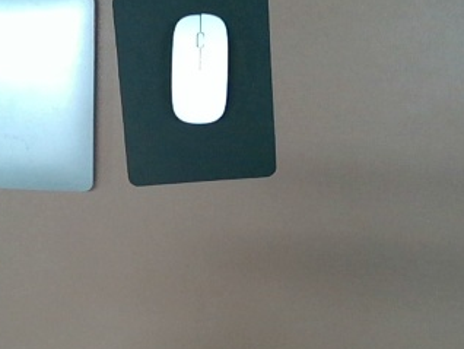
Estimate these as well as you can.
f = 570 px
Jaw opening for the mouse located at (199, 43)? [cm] 5.8
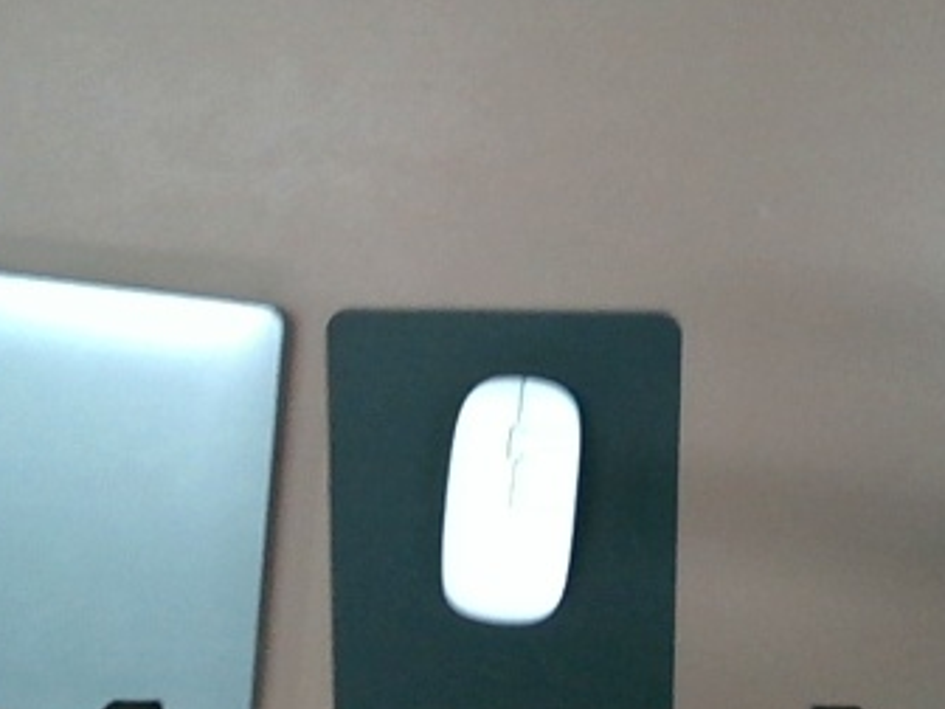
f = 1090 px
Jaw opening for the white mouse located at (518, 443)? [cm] 5.7
